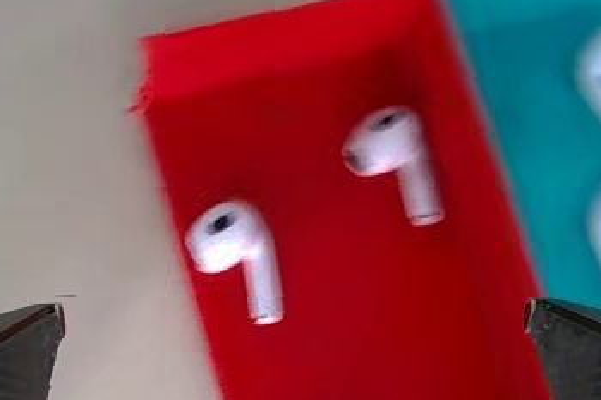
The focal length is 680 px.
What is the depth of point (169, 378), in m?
0.205
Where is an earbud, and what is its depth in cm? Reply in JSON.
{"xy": [230, 236], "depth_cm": 20.0}
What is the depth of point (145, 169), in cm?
21.6
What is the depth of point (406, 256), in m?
0.220
